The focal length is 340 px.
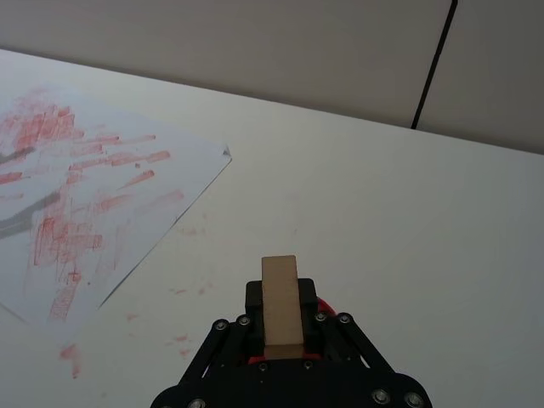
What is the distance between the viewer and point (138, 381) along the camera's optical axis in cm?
19.7

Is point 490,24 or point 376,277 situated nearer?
point 376,277

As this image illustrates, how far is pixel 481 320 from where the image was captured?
217 millimetres

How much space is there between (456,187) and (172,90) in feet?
1.058

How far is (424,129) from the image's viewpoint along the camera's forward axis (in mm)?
354

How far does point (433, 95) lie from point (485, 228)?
14.3cm

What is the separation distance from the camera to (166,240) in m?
0.260

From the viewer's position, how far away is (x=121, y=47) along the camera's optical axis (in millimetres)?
418

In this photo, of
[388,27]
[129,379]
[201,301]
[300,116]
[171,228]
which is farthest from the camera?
[300,116]

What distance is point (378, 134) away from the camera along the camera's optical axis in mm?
335

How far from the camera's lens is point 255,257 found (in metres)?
0.249

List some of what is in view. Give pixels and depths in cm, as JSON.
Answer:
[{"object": "stamp", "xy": [281, 302], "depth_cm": 15.0}]

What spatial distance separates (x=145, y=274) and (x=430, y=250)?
212mm

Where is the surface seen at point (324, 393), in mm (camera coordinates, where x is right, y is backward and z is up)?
(15, -99, -57)

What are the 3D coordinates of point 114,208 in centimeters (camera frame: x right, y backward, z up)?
(-13.4, -28.0, -0.4)

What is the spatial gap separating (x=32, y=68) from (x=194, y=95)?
0.231 metres

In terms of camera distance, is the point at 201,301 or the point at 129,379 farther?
the point at 201,301

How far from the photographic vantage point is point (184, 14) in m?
0.361
